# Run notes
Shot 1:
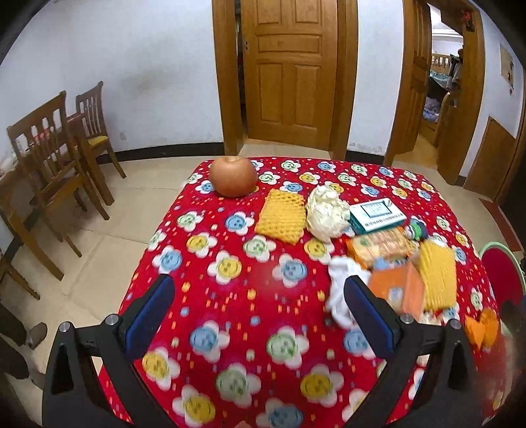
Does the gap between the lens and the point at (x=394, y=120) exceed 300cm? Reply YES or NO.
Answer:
NO
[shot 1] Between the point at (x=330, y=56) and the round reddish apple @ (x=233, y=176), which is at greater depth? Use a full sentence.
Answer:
Given the point at (x=330, y=56) and the round reddish apple @ (x=233, y=176), the farther one from the lens is the point at (x=330, y=56).
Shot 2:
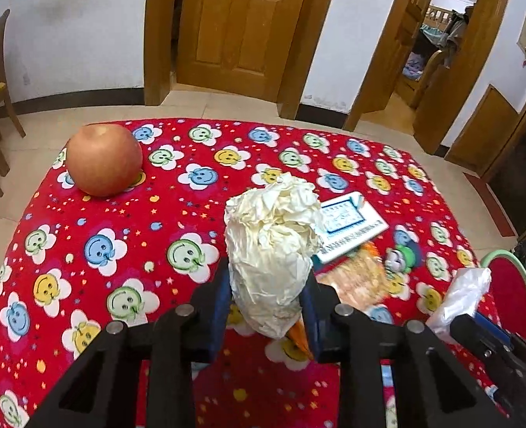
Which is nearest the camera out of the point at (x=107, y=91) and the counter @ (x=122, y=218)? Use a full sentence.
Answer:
Between the point at (x=107, y=91) and the counter @ (x=122, y=218), the one that comes first in depth is the counter @ (x=122, y=218).
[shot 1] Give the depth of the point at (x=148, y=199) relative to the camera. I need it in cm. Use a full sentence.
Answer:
The depth of the point at (x=148, y=199) is 127.3cm.
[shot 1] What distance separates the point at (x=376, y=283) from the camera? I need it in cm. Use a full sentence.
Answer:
The point at (x=376, y=283) appears at a camera distance of 15.0cm.
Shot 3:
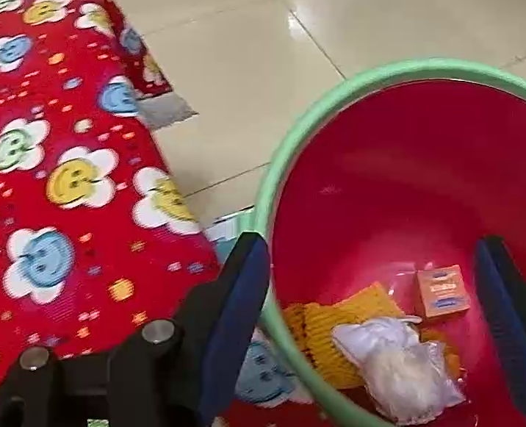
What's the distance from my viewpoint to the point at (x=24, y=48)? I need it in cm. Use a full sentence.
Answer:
The estimated depth of the point at (x=24, y=48) from the camera is 26.3cm.
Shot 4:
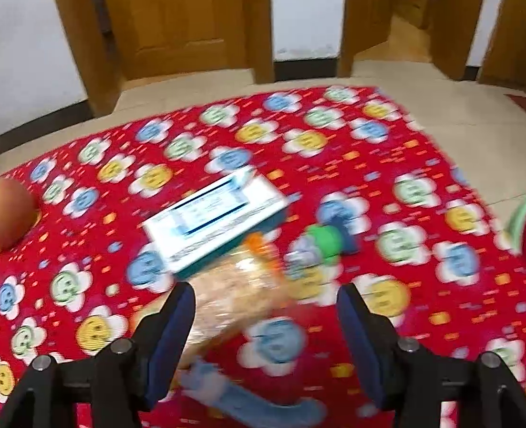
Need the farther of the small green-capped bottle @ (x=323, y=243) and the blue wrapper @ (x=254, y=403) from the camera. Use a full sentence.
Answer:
Between the small green-capped bottle @ (x=323, y=243) and the blue wrapper @ (x=254, y=403), the one lying at greater depth is the small green-capped bottle.
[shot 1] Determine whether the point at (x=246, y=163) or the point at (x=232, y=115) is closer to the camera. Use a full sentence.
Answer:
Between the point at (x=232, y=115) and the point at (x=246, y=163), the nearer to the camera turns out to be the point at (x=246, y=163).
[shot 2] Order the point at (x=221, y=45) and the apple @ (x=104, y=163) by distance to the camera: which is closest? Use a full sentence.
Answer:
Comparing the point at (x=221, y=45) and the apple @ (x=104, y=163), the smaller distance from the camera belongs to the apple @ (x=104, y=163).
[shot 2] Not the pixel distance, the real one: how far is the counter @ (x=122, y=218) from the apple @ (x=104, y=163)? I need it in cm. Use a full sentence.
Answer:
The real-world distance between the counter @ (x=122, y=218) and the apple @ (x=104, y=163) is approximately 4.9cm.
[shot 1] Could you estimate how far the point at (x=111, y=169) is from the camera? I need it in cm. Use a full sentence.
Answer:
Relative to the camera, the point at (x=111, y=169) sits at a depth of 168.1cm.
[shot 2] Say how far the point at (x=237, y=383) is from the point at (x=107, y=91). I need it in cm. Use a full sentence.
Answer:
The 3D distance between the point at (x=237, y=383) and the point at (x=107, y=91) comes to 169.0cm.
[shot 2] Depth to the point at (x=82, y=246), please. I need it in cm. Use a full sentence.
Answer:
From the lens, the point at (x=82, y=246) is about 15.4cm away.
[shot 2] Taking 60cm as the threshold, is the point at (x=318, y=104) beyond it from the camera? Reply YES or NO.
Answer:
YES
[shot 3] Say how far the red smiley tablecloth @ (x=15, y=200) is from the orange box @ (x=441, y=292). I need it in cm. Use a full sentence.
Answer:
As the crow flies, the red smiley tablecloth @ (x=15, y=200) to the orange box @ (x=441, y=292) is 36.1cm.
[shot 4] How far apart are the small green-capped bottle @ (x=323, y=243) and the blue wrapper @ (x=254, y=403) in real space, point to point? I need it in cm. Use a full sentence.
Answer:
Between the small green-capped bottle @ (x=323, y=243) and the blue wrapper @ (x=254, y=403), the distance is 10.6cm.
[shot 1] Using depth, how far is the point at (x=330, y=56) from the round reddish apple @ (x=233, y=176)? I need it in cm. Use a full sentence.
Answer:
The actual distance between the point at (x=330, y=56) and the round reddish apple @ (x=233, y=176) is close to 150.8cm.
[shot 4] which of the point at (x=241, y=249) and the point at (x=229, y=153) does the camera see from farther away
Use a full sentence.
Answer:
Of the two, the point at (x=241, y=249) and the point at (x=229, y=153), the farther is the point at (x=229, y=153).
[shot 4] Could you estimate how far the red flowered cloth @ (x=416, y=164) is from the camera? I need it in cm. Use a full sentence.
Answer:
The range from the camera to the red flowered cloth @ (x=416, y=164) is 24.7cm.
